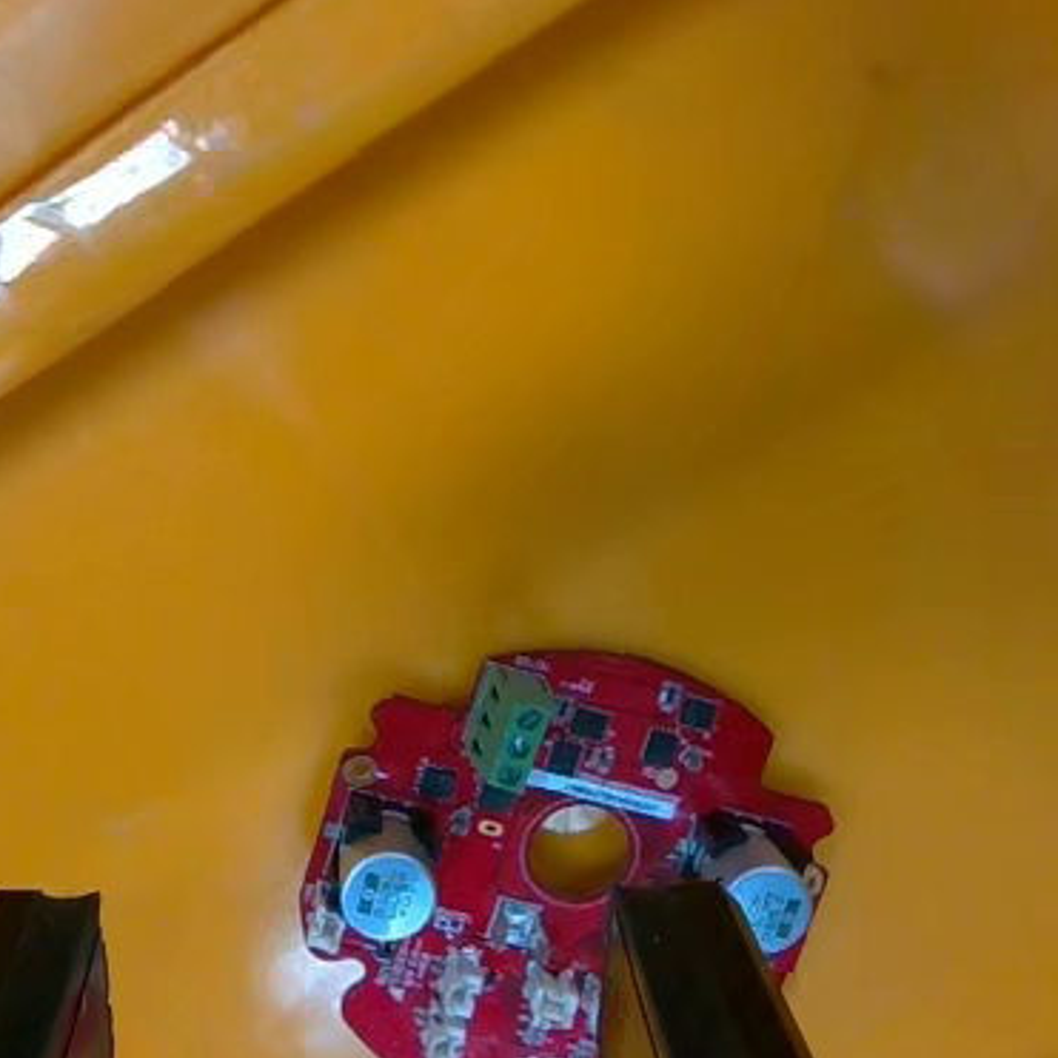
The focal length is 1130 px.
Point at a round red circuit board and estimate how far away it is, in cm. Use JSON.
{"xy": [551, 922], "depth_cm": 20.0}
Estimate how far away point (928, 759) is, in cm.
20.3
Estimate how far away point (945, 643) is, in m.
0.196
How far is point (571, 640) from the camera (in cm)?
19.6
